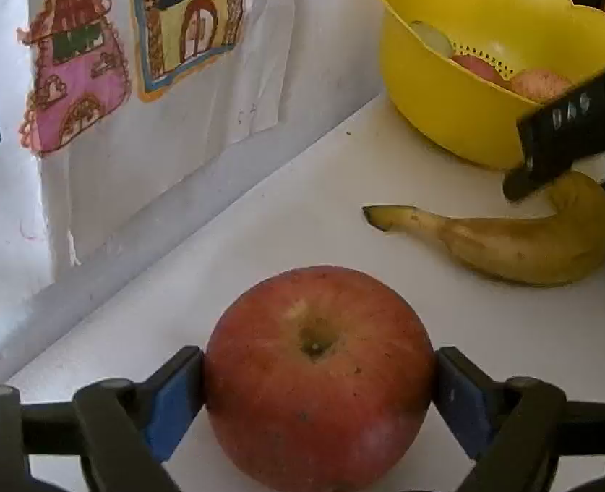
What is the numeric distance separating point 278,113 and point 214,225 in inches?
3.68

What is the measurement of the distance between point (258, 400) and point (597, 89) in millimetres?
194

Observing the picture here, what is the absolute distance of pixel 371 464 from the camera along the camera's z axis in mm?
123

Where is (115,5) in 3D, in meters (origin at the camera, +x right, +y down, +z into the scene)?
(-0.065, -0.082, 0.162)

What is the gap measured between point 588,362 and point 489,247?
7.3cm

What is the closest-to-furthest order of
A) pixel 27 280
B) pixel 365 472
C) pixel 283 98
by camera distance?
pixel 365 472 → pixel 27 280 → pixel 283 98

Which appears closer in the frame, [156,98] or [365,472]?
[365,472]

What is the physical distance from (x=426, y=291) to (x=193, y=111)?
0.439ft

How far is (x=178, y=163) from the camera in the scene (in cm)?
23.3

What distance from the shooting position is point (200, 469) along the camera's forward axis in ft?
0.516

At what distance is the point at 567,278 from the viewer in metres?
0.248

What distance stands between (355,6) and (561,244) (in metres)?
0.224

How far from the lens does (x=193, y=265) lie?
232 millimetres

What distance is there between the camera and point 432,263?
26.1 centimetres

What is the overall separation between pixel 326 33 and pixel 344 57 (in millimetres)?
34

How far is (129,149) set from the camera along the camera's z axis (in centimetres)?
19.7

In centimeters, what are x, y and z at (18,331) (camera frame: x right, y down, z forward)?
(-9.9, 3.0, 16.7)

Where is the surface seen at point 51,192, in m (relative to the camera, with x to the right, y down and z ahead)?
(-0.083, -0.017, 0.163)

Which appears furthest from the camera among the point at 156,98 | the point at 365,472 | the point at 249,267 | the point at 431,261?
the point at 431,261

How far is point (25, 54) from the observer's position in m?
0.136

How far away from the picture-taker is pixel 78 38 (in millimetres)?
152

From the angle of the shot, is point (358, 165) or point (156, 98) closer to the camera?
point (156, 98)

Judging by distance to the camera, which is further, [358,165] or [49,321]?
[358,165]
